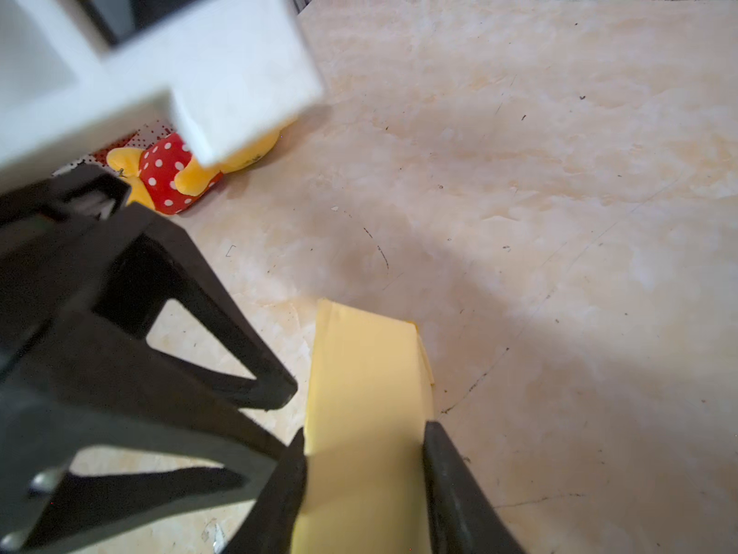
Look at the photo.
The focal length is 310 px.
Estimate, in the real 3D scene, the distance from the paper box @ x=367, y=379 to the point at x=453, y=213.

Approximately 18.8 centimeters

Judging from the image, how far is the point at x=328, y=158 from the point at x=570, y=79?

Approximately 23.6 centimeters

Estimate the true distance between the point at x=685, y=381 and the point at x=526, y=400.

Approximately 7.9 centimeters

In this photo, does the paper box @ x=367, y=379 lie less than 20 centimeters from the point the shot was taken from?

Yes

